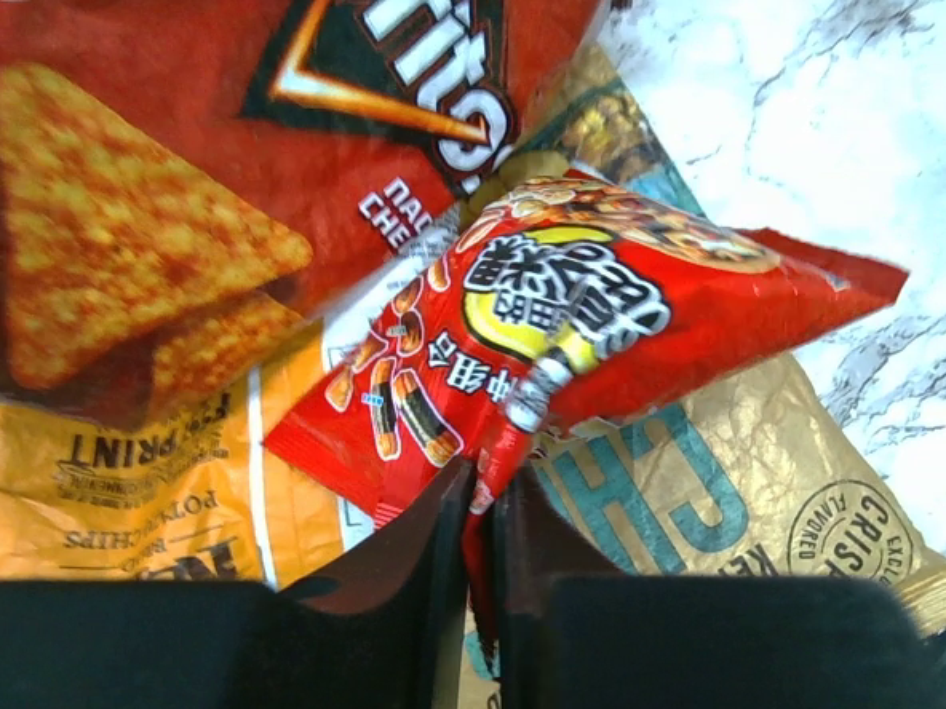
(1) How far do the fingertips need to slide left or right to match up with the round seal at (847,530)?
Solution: Right by 11.3 centimeters.
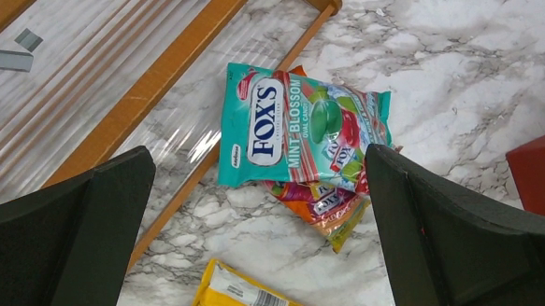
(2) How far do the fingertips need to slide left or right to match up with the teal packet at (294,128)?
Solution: Right by 2.6 centimeters.
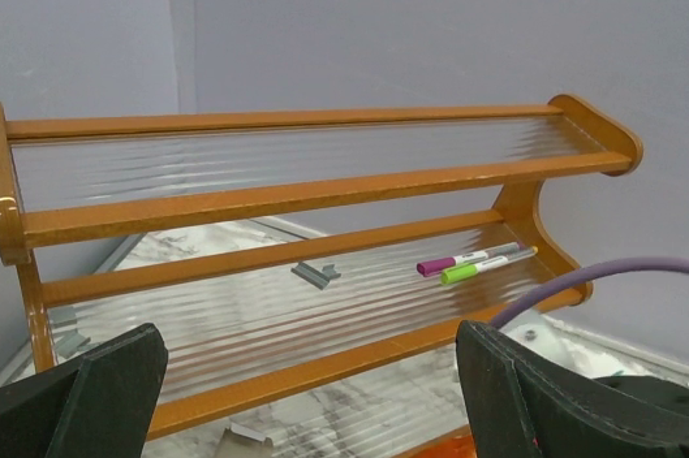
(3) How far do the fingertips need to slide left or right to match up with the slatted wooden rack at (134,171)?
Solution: Left by 10.3 centimeters.
